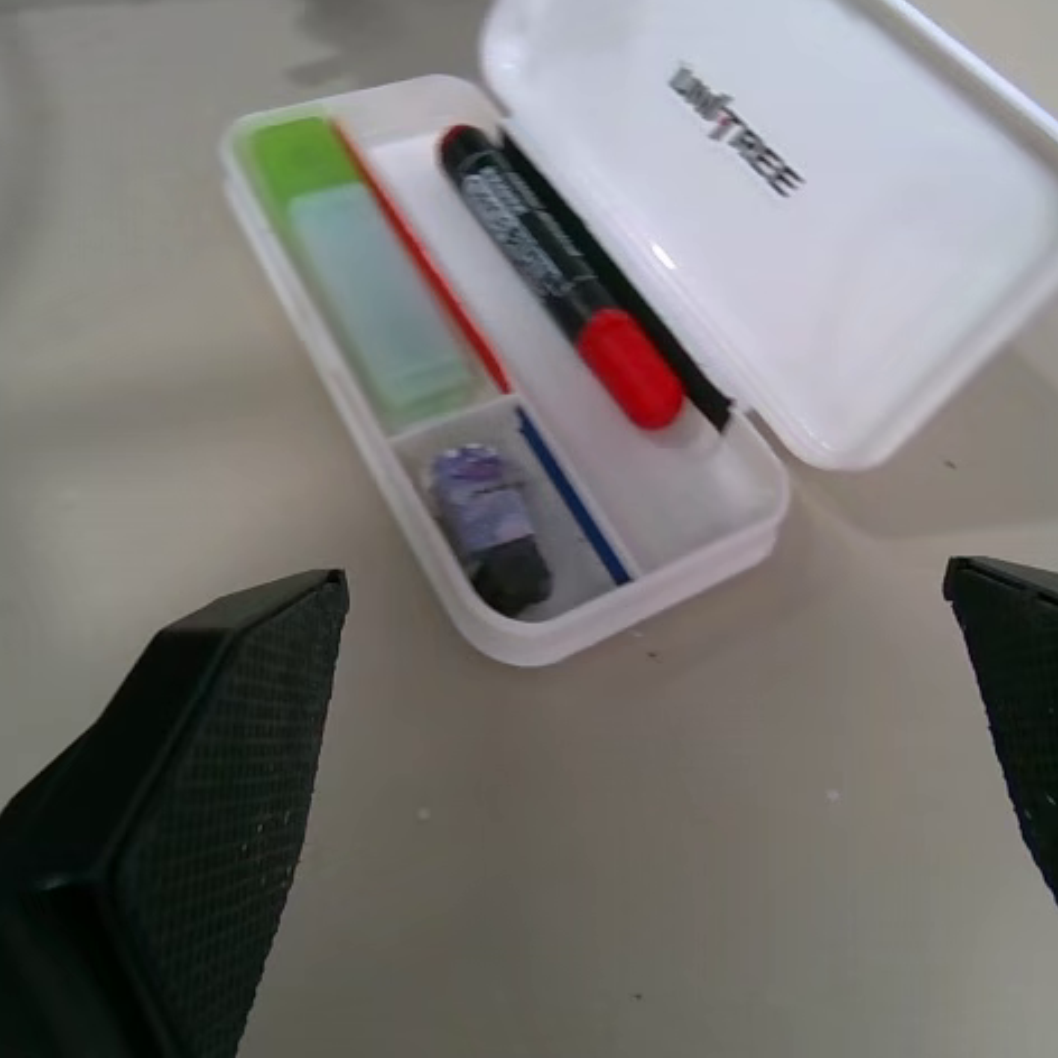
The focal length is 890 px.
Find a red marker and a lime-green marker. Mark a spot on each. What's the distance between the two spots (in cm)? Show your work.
Red marker: pixel (608, 339), depth: about 23.6 cm
Lime-green marker: pixel (404, 350), depth: about 23.6 cm
Offset in the image plane: about 5.5 cm
Depth offset = 23.6 - 23.6 = 0.0 cm
Distance = sqrt(offset in the image plane^2 + depth offset^2) = sqrt(5.5^2 + 0.0^2) = 5.5 cm
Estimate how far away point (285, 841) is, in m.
0.082
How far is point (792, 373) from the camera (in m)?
0.235
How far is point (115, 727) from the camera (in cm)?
6.5
